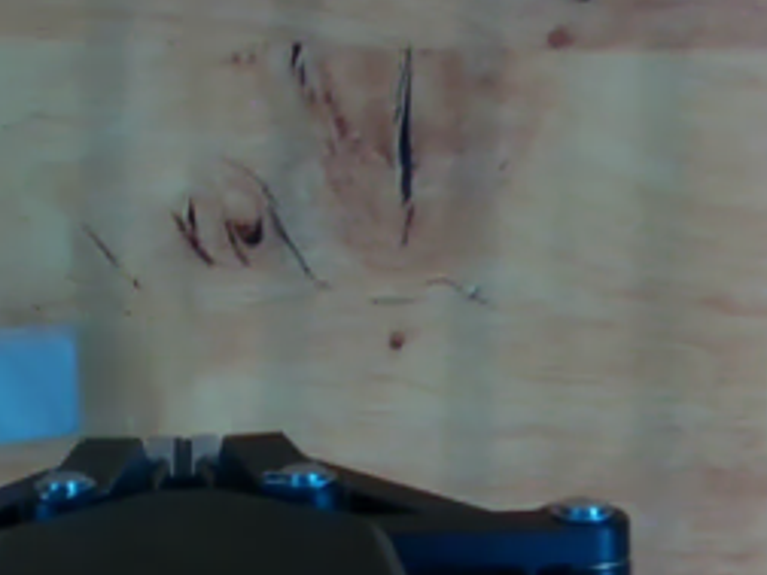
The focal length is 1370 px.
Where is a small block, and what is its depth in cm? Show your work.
Location: (22, 357)
Endpoints: (22, 328), (30, 441)
Size in pixels = √((30 − 22)² + (441 − 328)²) = 113 px
Physical size ≈ 2.2 cm
Distance from the camera = focal length × physical size / size in pixels = 1370 × 2.2 / 113 = 26.7 cm
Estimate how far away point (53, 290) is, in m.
0.295
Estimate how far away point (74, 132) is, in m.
0.296
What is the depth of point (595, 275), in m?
0.299
